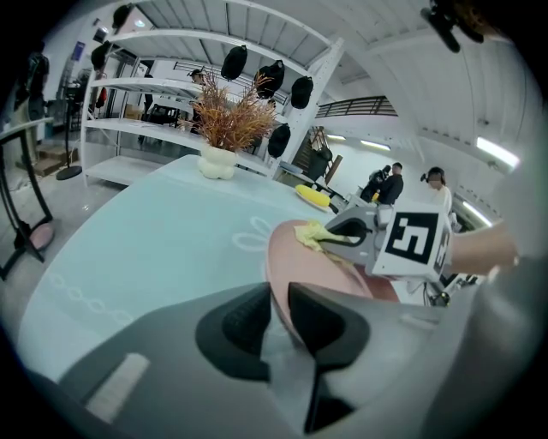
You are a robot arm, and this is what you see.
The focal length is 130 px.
300 mm: is the plate near column 307, row 267 farther than that from the camera? Reply YES or NO.
NO
does the camera sit more than 300 mm from the surface at column 293, row 192
Reply YES or NO.
YES
Quick one: depth of the cloth near column 309, row 234 (mm)?
231 mm
Between the surface at column 205, row 111 and the surface at column 300, row 206, which is at greater depth?
The surface at column 300, row 206
If I'm looking through this camera, how far away is the surface at column 343, row 276 (mm)?
189 mm
